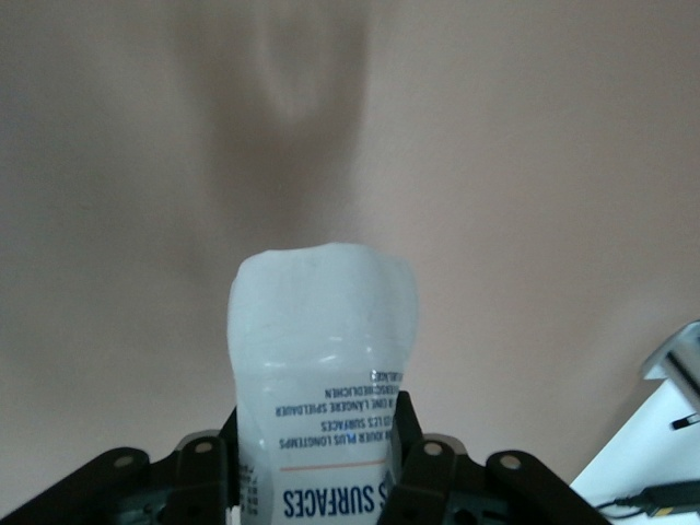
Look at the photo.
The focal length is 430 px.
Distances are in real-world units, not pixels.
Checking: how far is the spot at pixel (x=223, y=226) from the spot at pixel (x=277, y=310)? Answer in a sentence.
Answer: It comes to 145 millimetres.
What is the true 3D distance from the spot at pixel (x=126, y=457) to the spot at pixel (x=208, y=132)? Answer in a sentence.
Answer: I get 162 millimetres.
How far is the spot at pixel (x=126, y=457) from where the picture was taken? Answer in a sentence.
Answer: I'd say 107 millimetres.
